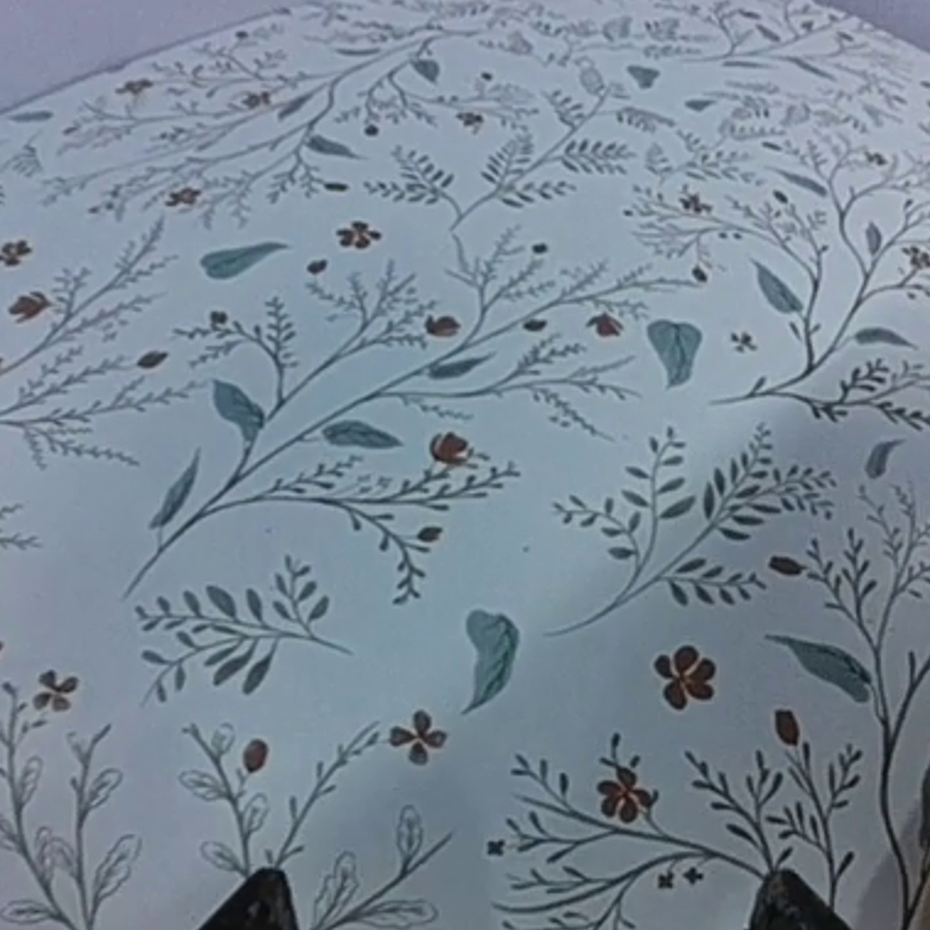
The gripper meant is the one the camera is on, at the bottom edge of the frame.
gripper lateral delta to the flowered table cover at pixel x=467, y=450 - Left: 17 mm
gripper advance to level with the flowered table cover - 164 mm
